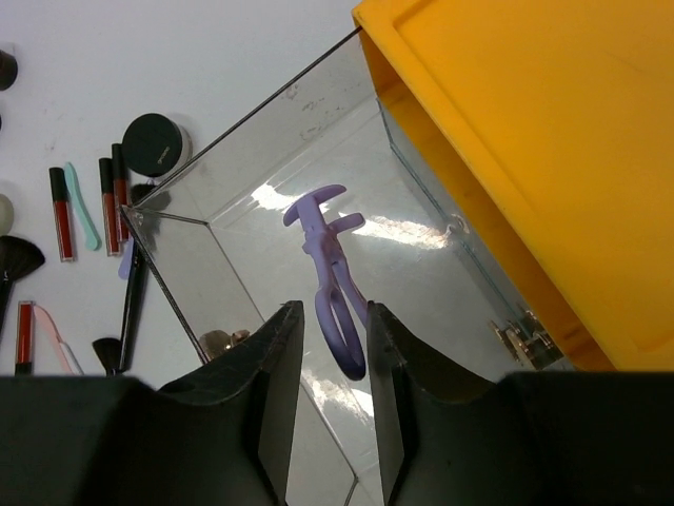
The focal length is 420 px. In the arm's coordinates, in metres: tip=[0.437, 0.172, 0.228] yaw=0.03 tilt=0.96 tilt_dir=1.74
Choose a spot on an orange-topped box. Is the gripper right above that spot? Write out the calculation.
Orange-topped box: at (528, 128)
Where the gripper would land: (388, 297)
Error right in the image ≈ 0.066 m
Error up in the image ≈ 0.059 m
Image right, in the arm's axes = (cos(yaw), sin(yaw)) = (cos(0.03), sin(0.03)) = (1.000, 0.030)
Image up, in the arm's axes = (-sin(yaw), cos(yaw)) = (-0.030, 1.000)
Move = error right · image right + error up · image up = 0.066 · (1.000, 0.030) + 0.059 · (-0.030, 1.000) = (0.064, 0.061) m
Goal = tip + move = (0.437, 0.172) + (0.064, 0.061) = (0.501, 0.233) m
Distance to move = √(0.064² + 0.061²) = 0.088 m
Lined up (within 0.02 m)? 0.088 ≥ 0.02, so no
